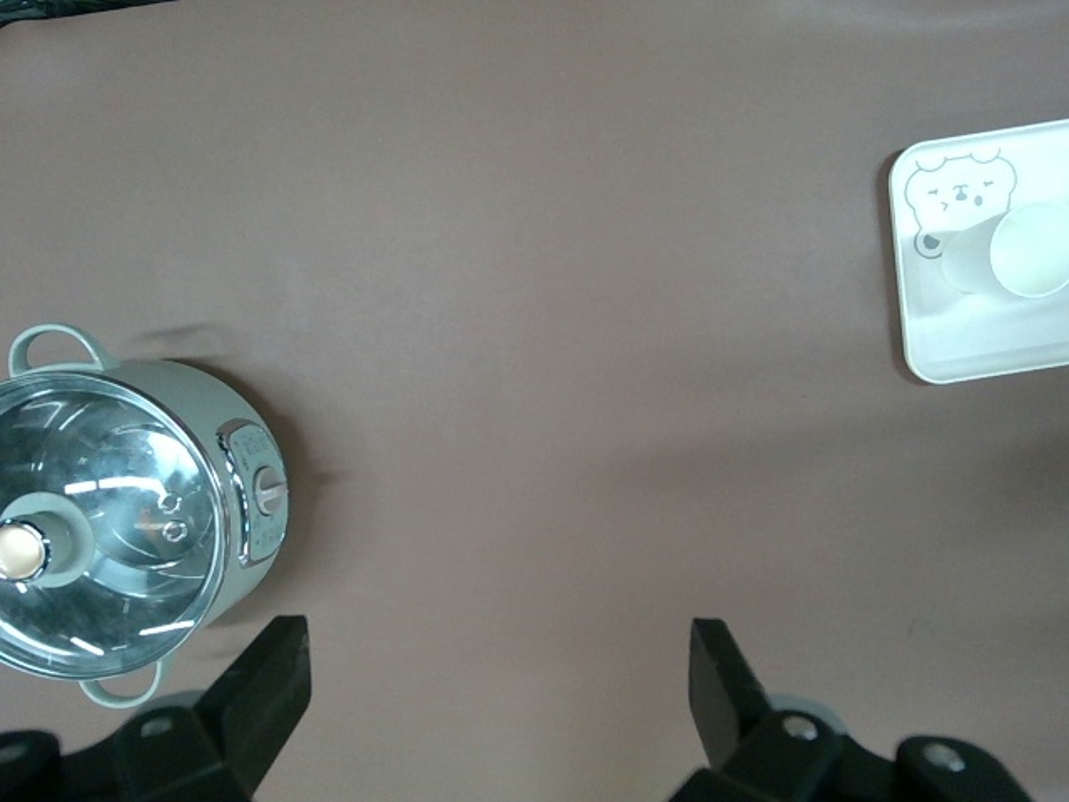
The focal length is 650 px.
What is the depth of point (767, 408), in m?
0.617
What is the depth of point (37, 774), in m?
0.095
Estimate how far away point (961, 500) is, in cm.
62.6
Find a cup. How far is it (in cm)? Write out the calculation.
Location: (1011, 254)
Endpoints: (1004, 214), (1004, 296)
Span in the image = 296 - 214 = 82 px
Actual span ≈ 6.5 cm
Depth = focal length * actual span / span in the image = 650 * 6.5 / 82 = 51.5 cm
